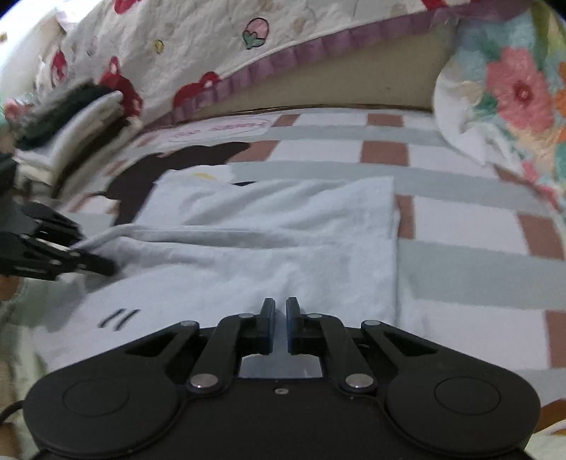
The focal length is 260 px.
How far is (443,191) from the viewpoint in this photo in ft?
0.857

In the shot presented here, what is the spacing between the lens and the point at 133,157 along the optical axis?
573mm

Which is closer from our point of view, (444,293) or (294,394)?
(294,394)

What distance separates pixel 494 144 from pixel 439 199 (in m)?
0.191

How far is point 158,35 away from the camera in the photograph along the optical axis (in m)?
0.462

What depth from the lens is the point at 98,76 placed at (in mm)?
582

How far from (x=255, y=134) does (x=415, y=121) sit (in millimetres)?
300

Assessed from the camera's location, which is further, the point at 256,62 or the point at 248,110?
the point at 248,110

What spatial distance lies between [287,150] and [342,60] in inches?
9.70

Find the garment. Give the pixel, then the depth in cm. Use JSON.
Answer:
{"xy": [283, 248], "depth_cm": 19.7}

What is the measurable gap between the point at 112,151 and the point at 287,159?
1.983 feet

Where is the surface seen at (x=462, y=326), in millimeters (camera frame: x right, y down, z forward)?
(142, 65, 161)

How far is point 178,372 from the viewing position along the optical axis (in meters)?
0.065

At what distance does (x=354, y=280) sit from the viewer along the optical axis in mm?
172

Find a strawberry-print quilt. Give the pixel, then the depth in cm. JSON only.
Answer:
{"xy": [212, 42], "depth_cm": 46.2}

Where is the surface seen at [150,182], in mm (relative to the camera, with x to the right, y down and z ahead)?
(-245, -114, 435)

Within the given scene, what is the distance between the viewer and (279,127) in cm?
46.8

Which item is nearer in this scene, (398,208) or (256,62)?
(398,208)

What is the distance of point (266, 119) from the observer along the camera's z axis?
1.689ft
